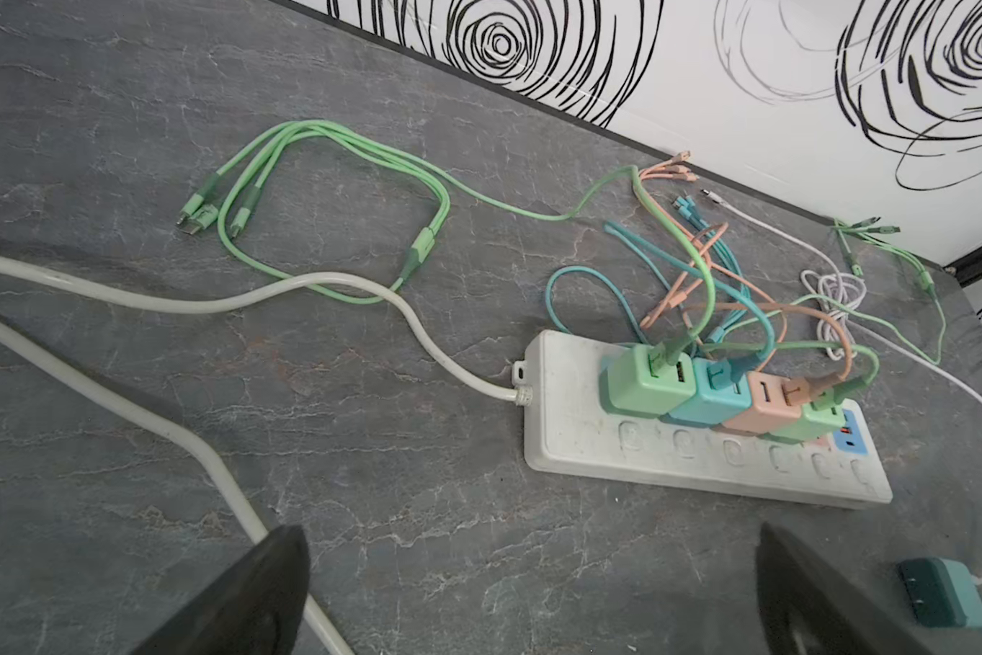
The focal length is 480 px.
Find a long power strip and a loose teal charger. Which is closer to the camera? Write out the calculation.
Long power strip: at (593, 431), depth: about 29.2 cm
Loose teal charger: at (942, 593), depth: about 35.5 cm
Compare the depths: 29.2 < 35.5
Closer: long power strip
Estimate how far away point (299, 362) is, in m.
0.272
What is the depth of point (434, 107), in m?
0.425
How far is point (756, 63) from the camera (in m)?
0.508
